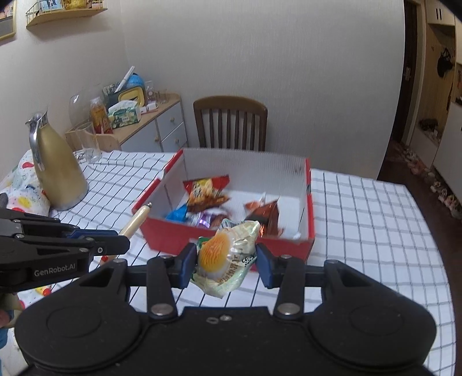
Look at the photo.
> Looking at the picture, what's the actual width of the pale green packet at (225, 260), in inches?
~1.3 inches
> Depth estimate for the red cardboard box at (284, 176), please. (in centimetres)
~44.4 centimetres
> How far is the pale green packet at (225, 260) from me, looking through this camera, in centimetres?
~11.8 centimetres
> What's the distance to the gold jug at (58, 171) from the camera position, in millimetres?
~439 millimetres
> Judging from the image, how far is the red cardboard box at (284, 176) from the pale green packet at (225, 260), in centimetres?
~35.7 centimetres
